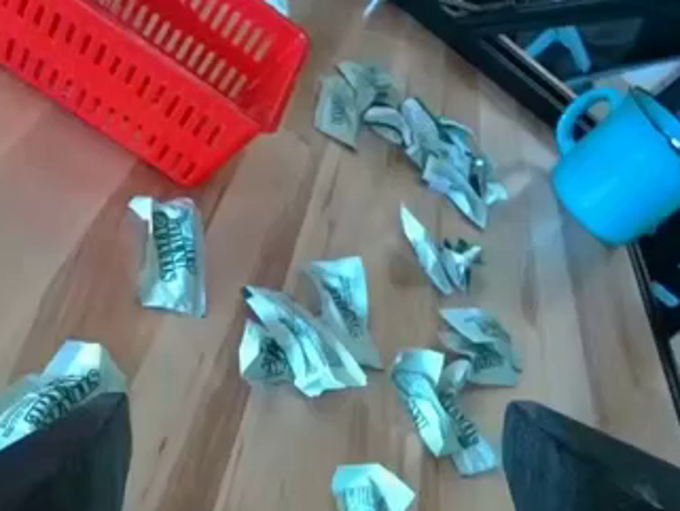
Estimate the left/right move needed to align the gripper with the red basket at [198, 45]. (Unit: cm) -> Left: 4.8cm.
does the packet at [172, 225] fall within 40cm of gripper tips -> Yes.
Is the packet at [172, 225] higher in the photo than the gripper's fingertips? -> Yes.
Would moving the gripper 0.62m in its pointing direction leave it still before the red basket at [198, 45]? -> No.
